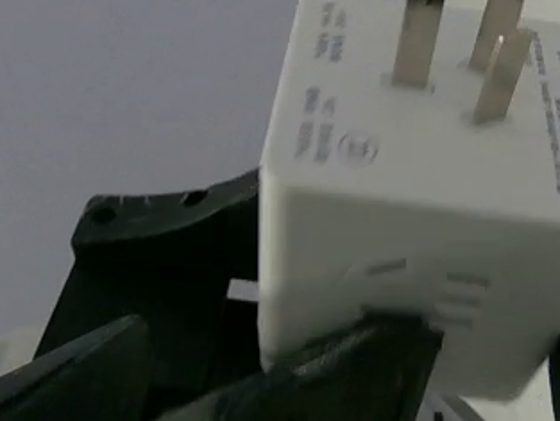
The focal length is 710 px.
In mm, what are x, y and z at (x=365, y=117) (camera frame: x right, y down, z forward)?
(14, -15, 117)

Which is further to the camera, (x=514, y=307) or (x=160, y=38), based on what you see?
(x=160, y=38)

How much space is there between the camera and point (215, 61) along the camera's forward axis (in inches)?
25.88

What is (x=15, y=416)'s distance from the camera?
0.098 m

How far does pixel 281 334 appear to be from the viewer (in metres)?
0.139

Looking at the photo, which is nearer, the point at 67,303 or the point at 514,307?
the point at 514,307

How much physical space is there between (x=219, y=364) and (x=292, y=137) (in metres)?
0.118

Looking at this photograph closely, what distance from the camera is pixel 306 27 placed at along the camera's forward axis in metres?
0.133

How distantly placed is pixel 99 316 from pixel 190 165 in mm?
458

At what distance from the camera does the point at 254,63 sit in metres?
0.665

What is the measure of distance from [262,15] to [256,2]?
0.46 inches

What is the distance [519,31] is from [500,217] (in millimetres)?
32

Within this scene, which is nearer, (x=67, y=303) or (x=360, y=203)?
(x=360, y=203)

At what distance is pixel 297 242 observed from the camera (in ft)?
0.386

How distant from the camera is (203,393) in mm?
204

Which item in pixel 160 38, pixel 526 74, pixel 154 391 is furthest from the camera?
pixel 160 38

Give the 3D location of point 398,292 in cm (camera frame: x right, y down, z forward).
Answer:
(2.1, 1.5, 12.3)

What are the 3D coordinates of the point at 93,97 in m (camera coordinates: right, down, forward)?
(-0.159, -0.097, 0.642)

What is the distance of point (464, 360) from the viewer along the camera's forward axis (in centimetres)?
13.5

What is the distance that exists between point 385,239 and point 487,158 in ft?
0.069

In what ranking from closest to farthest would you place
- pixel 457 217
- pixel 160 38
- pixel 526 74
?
pixel 457 217, pixel 526 74, pixel 160 38

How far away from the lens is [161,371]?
0.680 feet
